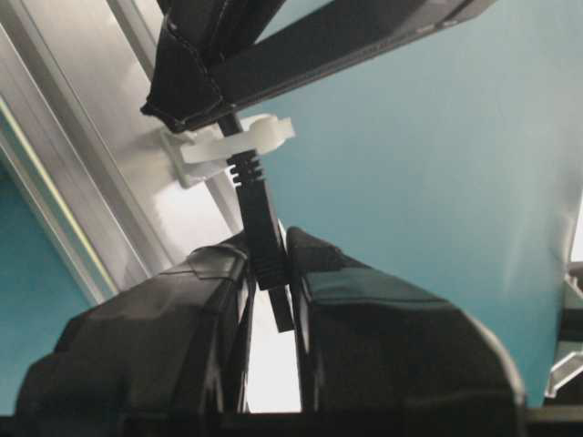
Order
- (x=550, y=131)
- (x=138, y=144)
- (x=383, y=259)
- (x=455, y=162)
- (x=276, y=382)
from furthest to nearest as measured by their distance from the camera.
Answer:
(x=550, y=131), (x=455, y=162), (x=383, y=259), (x=276, y=382), (x=138, y=144)

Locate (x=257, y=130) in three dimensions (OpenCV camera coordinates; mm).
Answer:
(-6, -22, 153)

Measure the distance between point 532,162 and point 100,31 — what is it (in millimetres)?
263

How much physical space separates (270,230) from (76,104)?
6.3 cm

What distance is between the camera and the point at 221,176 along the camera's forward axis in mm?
182

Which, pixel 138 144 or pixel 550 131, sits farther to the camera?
pixel 550 131

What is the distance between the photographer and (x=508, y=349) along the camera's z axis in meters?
0.306

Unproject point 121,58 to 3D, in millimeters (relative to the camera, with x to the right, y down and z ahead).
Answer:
(-45, -45, 165)

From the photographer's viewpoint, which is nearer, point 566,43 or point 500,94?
point 500,94

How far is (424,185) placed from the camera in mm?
278

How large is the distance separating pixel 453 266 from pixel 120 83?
18.8cm

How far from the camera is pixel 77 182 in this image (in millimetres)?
155

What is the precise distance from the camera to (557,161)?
1.160 feet

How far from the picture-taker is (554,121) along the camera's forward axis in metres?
0.355

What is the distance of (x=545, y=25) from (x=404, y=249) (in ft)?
0.639

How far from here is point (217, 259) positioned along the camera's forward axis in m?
0.117

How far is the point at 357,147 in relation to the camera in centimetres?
25.4

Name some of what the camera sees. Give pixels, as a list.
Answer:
- USB cable (260, 214)
- white ring (239, 147)
